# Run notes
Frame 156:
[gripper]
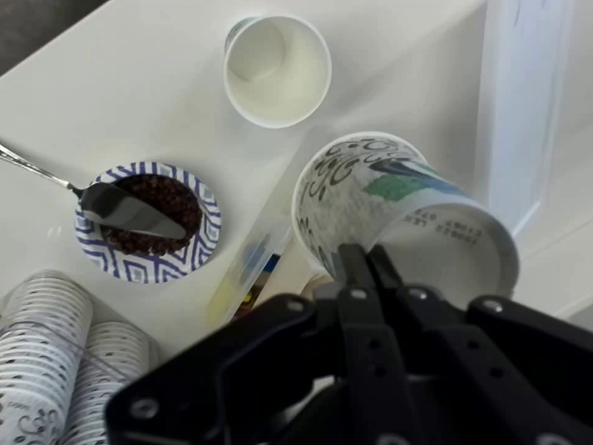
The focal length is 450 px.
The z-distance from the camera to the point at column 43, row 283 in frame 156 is 19.8 inches.
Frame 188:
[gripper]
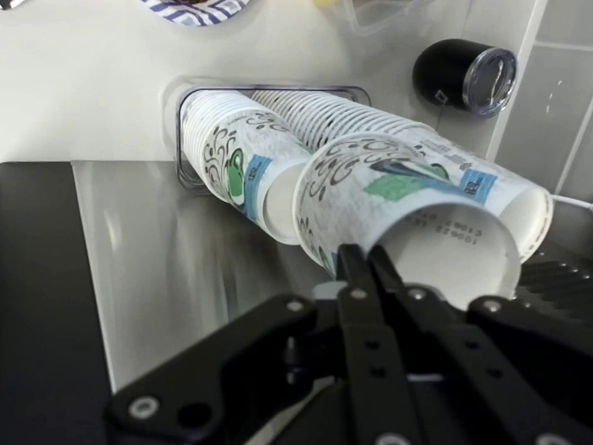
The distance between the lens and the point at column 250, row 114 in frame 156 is 15.3 inches.
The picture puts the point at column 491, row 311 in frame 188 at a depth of 4.7 inches.
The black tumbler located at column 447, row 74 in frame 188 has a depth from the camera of 22.8 inches.
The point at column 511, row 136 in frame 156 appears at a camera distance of 22.2 inches.
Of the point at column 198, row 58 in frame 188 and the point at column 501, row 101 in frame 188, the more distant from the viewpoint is the point at column 501, row 101 in frame 188.
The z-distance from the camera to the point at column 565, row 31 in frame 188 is 21.8 inches.
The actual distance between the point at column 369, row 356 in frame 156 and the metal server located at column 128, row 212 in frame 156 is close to 16.4 inches.
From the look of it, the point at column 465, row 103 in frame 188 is 22.4 inches from the camera.
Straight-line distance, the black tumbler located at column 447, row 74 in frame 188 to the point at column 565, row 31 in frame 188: 5.4 inches.
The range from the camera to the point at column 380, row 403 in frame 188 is 3.1 inches.
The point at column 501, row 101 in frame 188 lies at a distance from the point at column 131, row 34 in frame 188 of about 17.6 inches.
